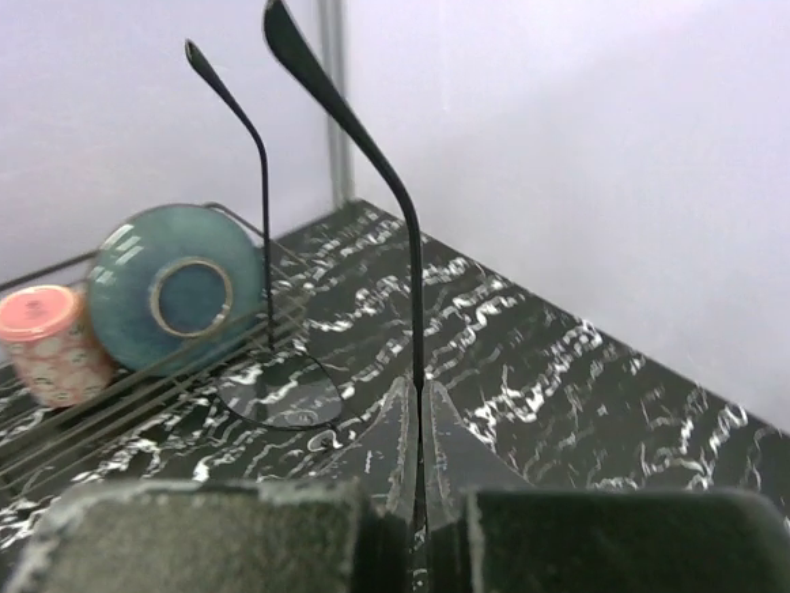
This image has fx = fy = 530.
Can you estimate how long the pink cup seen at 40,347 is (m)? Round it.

0.14 m

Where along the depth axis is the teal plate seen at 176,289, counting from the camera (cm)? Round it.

62 cm

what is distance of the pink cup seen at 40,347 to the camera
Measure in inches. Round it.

22 in

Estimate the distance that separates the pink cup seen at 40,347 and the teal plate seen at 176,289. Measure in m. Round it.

0.15 m

